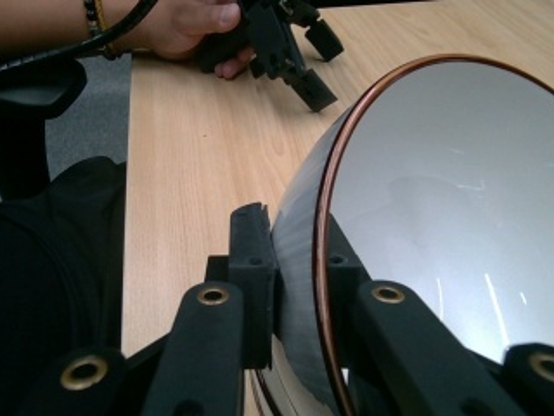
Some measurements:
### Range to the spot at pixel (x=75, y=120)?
~51.4in

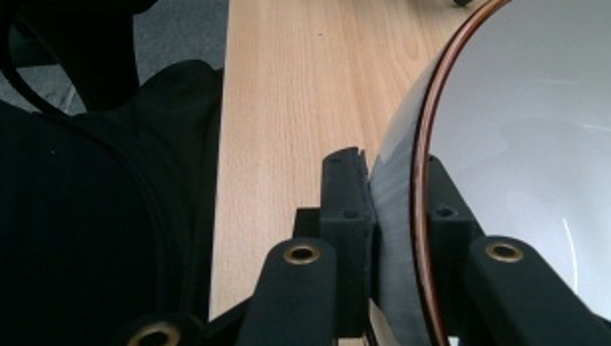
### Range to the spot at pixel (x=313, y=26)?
~12.1in

